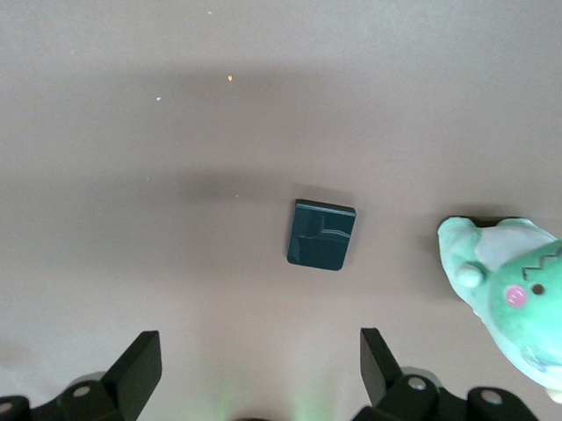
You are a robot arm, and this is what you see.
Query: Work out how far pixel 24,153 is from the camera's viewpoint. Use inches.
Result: Roughly 16.2in.
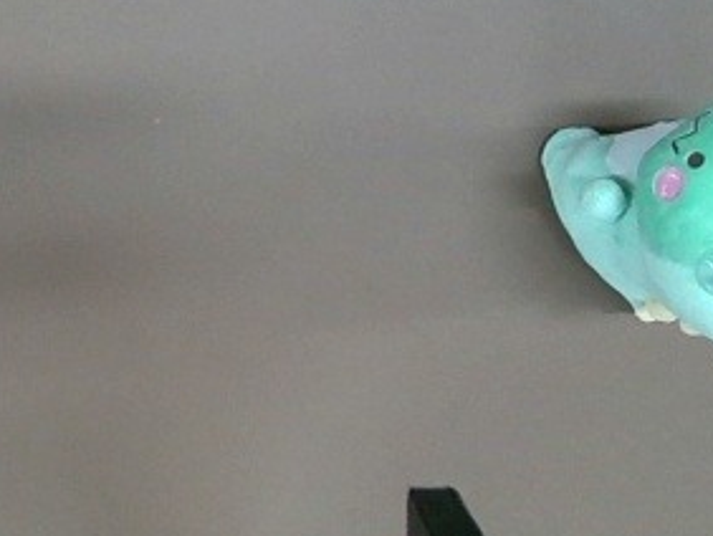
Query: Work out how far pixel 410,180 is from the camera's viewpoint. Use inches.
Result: Roughly 25.1in.
